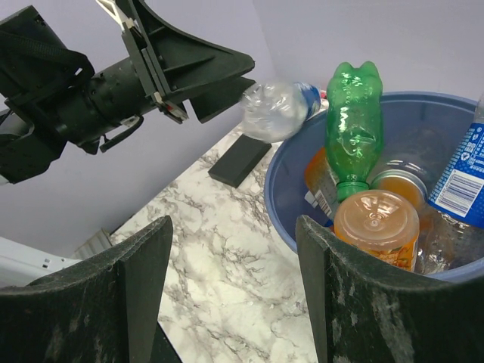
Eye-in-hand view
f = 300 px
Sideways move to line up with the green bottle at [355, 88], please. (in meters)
Estimate: 0.127 m right.

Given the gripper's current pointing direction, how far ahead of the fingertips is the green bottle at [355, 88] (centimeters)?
About 20.1 cm along the axis.

